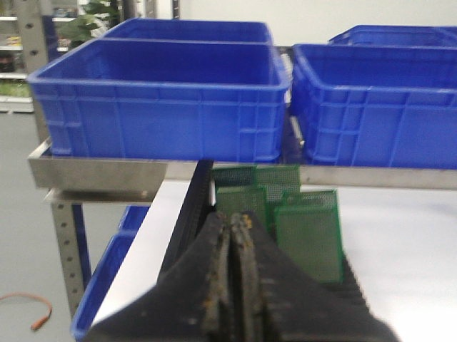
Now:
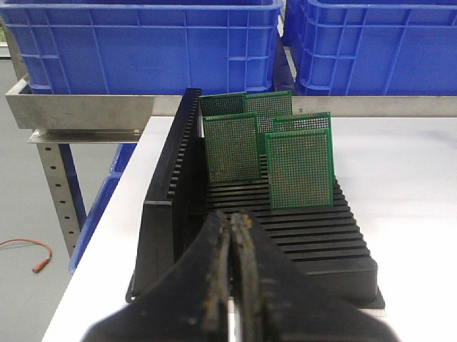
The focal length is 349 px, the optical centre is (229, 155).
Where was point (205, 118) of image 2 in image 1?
[217, 189]
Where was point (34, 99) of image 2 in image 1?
[54, 162]
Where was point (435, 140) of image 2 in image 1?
[441, 214]
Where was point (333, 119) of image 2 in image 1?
[340, 190]
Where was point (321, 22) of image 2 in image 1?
[326, 100]
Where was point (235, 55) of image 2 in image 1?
[246, 128]
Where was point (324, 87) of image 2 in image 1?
[330, 158]
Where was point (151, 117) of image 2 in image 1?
[164, 181]
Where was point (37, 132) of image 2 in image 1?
[53, 191]
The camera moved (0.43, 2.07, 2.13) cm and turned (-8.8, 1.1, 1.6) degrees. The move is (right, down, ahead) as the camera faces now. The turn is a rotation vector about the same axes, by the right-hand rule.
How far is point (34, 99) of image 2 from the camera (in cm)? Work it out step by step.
Same point in image 1: (54, 162)
Lens distortion: small
Corrected for the turn = (54, 162) rotated by (8.8, -1.1, -1.6) degrees = (44, 113)
Parallax in y = 113 − 99 = 14 px
Pixels from centre = 113 − 155 = -42 px
Depth = (focal length × move down − pixels from centre × move ahead) ÷ parallax = (349 × 2.07 − (-42) × 2.13) ÷ 14 = (722.43 − (-89.46)) ÷ 14 = 811.89 ÷ 14 = 58.0 cm
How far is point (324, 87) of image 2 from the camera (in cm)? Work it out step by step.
Same point in image 1: (330, 158)
Lens distortion: small
Corrected for the turn = (330, 158) rotated by (8.8, -1.1, -1.6) degrees = (323, 101)
Parallax in y = 101 − 87 = 14 px
Pixels from centre = 101 − 155 = -54 px
Depth = (focal length × move down − pixels from centre × move ahead) ÷ parallax = (349 × 2.07 − (-54) × 2.13) ÷ 14 = (722.43 − (-115.02)) ÷ 14 = 837.45 ÷ 14 = 59.8 cm
